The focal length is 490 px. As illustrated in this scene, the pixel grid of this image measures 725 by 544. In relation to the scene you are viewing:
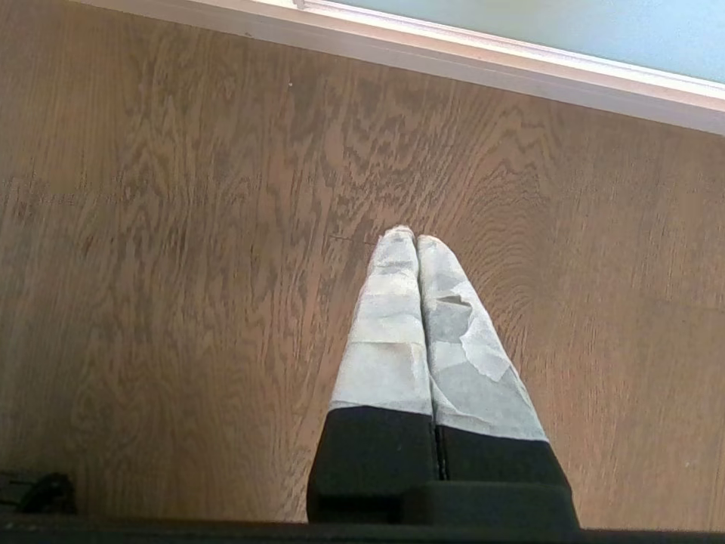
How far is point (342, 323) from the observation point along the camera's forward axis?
61.7 cm

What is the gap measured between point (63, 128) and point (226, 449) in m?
0.448

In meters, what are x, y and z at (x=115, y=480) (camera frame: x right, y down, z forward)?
(-0.305, 0.258, 0.598)

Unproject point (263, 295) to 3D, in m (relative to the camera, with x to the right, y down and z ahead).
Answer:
(-0.123, 0.030, 0.612)

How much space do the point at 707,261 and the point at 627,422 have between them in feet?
0.795

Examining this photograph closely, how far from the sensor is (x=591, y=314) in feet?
2.084

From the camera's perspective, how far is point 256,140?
61.5 centimetres

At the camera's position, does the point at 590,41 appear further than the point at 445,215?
No

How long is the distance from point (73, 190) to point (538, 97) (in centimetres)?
60.2

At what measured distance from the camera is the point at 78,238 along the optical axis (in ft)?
1.984

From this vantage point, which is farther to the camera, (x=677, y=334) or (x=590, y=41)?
(x=677, y=334)

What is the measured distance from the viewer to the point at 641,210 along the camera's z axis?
2.097ft

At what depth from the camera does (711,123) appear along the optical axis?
61.7 cm

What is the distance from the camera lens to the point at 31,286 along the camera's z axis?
601 millimetres

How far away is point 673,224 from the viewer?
64.2 cm

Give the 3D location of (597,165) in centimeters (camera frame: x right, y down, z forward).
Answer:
(31.0, -14.1, 63.5)

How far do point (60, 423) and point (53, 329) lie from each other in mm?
116

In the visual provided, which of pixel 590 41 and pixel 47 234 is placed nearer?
pixel 590 41

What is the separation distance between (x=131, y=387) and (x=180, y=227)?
0.207 metres

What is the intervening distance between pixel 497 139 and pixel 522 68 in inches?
3.55

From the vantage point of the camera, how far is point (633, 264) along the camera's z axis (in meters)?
0.639
